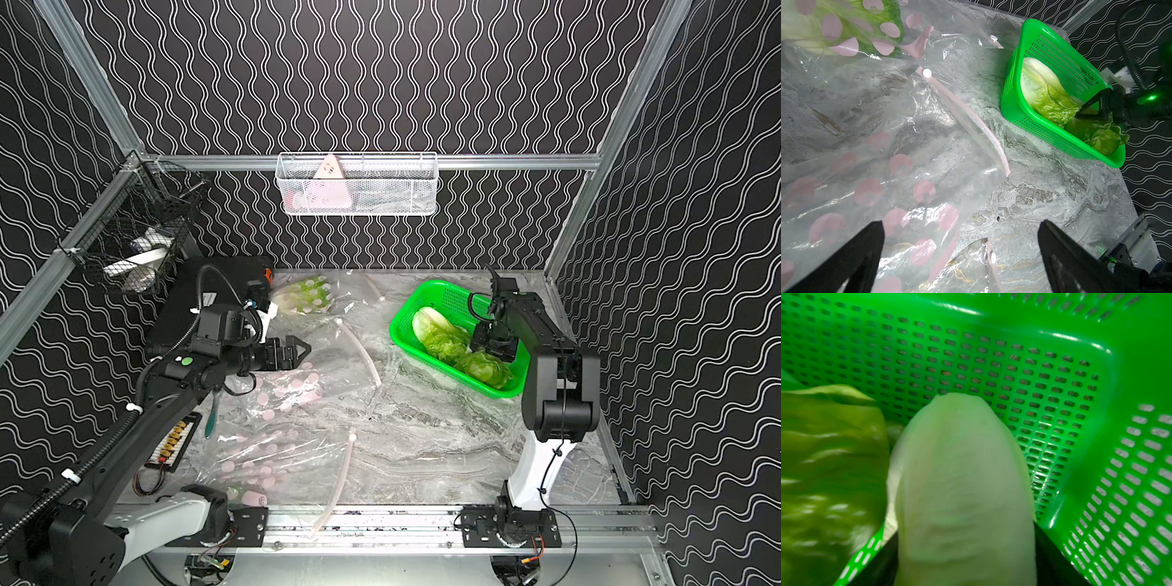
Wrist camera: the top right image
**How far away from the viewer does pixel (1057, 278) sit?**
8.7 cm

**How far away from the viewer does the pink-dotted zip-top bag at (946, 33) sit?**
23.4 cm

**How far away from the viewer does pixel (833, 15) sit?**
15.7 cm

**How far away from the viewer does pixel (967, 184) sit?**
32.1 cm

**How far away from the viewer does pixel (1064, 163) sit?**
49.0 cm

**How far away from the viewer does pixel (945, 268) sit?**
27.1 cm

